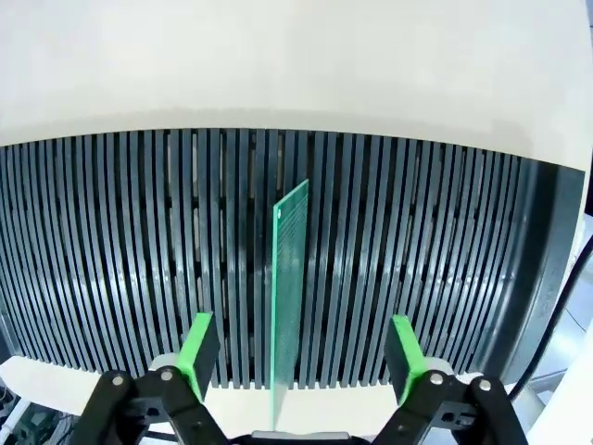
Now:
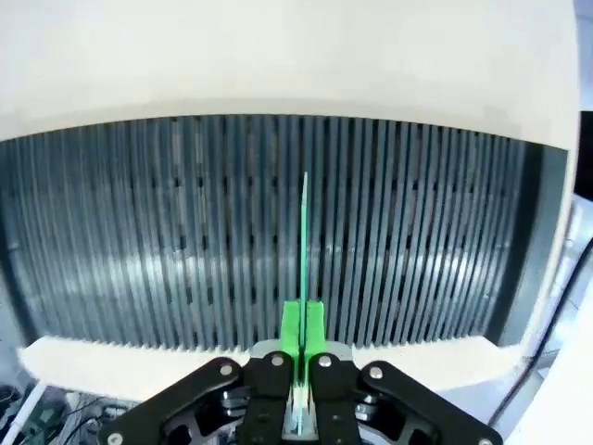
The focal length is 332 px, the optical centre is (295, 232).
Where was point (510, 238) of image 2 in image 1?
[516, 268]
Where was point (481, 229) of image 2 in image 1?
[484, 258]
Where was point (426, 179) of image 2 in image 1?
[425, 203]
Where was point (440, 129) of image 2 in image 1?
[443, 146]
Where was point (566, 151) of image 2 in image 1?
[583, 172]
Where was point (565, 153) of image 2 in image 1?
[582, 174]
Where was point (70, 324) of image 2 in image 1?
[40, 344]
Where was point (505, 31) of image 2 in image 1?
[516, 37]
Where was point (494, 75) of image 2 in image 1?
[504, 86]
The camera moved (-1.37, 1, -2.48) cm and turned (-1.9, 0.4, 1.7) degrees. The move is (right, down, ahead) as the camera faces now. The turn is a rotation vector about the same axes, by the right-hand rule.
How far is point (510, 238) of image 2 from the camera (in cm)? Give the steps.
Match in image 1: (516, 268)
Lens distortion: too large to triangulate
Depth ≈ 23.2 cm
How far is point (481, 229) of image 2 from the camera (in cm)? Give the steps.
Match in image 1: (484, 258)
Lens distortion: too large to triangulate
Depth ≈ 23.2 cm
